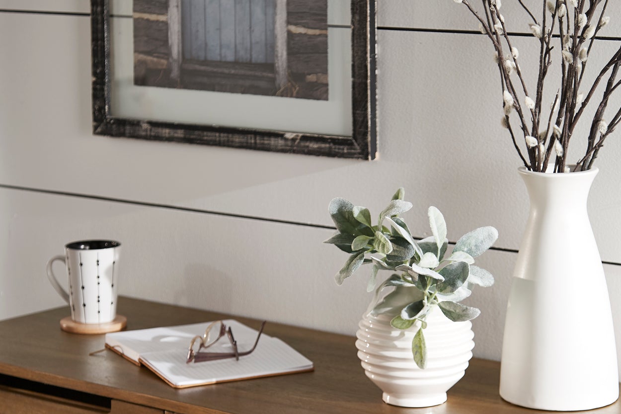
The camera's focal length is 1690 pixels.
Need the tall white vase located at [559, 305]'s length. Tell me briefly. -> I'd say 26 cm.
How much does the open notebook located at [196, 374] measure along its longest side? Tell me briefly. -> Roughly 26 cm.
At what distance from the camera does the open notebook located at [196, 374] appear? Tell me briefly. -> It's about 203 cm away.
